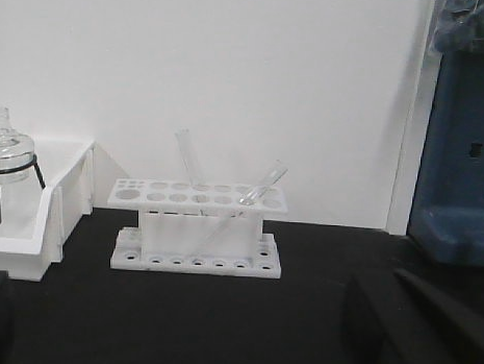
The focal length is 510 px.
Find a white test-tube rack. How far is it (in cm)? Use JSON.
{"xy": [196, 228], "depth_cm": 65.2}
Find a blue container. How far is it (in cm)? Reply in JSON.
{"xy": [462, 216], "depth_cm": 69.1}
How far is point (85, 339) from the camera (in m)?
0.533
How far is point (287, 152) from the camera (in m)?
0.741
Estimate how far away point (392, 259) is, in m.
0.687
